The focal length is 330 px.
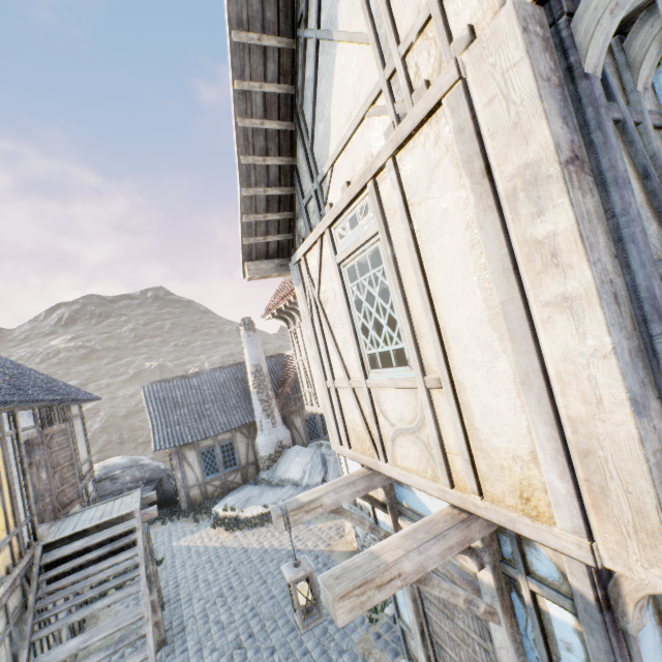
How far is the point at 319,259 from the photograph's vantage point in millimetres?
4219

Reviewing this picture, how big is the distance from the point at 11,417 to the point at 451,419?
8.85 metres

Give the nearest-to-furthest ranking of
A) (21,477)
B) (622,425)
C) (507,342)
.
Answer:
(622,425)
(507,342)
(21,477)

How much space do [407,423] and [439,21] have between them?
3164 millimetres

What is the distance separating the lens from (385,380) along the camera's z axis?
3359 mm

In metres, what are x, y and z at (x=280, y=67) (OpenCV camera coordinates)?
(-0.64, -3.34, 4.20)

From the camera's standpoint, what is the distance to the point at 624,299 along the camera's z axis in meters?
1.66

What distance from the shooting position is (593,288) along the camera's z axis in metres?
1.60

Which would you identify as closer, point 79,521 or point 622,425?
point 622,425

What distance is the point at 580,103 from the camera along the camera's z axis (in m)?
1.71

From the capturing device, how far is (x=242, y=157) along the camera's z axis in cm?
450

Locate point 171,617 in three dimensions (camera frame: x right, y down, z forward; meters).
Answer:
(-3.97, 7.11, 8.23)

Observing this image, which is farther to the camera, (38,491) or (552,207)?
(38,491)

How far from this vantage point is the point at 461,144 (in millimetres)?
2049

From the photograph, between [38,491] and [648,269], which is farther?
[38,491]

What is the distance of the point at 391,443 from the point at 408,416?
536 mm

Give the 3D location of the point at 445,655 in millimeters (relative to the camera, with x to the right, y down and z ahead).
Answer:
(1253, 3555, 3629)

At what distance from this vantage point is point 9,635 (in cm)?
517

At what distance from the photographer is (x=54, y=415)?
9.85m

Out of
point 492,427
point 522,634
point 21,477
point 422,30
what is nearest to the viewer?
point 492,427

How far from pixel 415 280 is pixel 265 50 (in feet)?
11.9

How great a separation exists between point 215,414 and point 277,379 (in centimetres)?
387

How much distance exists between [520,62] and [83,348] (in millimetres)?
95803
